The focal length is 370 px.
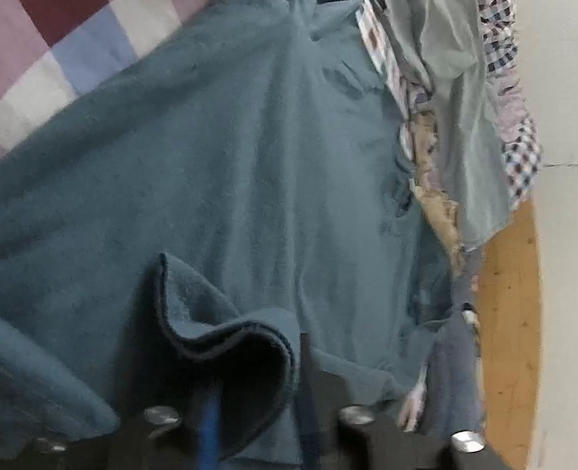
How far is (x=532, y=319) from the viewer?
1.100 m

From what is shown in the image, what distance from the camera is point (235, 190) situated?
13.4 centimetres

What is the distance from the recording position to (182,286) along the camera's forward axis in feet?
0.365

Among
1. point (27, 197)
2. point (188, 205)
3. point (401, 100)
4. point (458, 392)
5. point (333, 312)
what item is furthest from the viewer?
point (458, 392)

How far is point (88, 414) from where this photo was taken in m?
0.076

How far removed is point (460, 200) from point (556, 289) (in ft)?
2.384

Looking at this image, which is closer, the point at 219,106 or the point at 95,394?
the point at 95,394

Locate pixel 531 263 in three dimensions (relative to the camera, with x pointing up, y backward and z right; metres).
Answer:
(-0.097, -1.214, 0.957)

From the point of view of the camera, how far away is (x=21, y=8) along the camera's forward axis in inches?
2.26

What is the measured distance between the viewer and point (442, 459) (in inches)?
2.72

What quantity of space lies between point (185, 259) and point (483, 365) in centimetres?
127.2

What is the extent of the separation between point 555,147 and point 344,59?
5.405 feet

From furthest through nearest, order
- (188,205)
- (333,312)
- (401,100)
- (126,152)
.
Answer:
(401,100) → (333,312) → (188,205) → (126,152)

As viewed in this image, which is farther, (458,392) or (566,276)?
(566,276)

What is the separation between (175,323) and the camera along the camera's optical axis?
0.099 m

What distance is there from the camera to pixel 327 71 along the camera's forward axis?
0.243 meters

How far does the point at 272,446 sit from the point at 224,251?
0.111 meters

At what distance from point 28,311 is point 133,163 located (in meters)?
0.048

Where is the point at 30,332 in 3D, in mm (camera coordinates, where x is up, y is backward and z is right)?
(-23, -68, -60)

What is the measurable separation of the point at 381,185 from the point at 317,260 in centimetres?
21.7

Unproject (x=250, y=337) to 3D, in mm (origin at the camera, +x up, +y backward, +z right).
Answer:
(-27, -95, -10)

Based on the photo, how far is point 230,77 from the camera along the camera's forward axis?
121 millimetres
